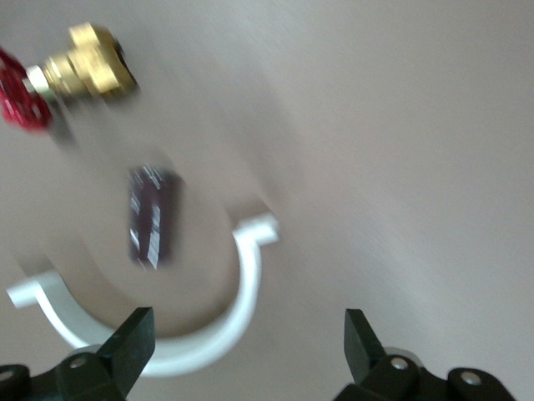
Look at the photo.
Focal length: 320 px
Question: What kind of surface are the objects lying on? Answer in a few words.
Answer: A plain, smooth greyish surface

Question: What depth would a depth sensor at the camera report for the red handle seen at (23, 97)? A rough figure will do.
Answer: 193 mm

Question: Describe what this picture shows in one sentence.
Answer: A brass valve with a red knob, a dark cylinder with pale markings and a curved white handle-like piece lie on a plain surface, with two black gripper fingers at the bottom edge.

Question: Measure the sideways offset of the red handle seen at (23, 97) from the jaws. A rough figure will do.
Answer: left 138 mm

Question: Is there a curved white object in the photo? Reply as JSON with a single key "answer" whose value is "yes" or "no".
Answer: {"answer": "yes"}

